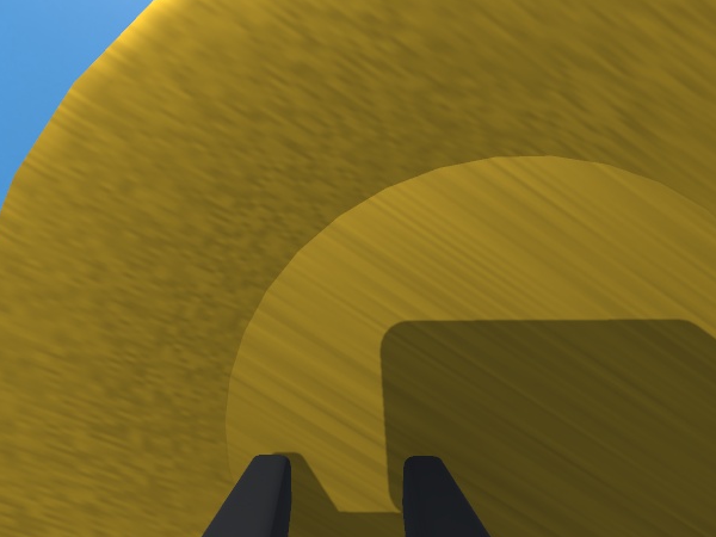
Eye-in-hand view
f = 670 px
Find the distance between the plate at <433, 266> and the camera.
0.103 meters.
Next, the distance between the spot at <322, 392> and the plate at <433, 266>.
0.028 meters.
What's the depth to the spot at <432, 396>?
0.110 meters.
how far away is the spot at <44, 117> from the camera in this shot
0.101 meters.
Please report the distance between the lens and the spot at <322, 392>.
0.110 meters.
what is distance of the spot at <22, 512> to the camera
0.103 meters.
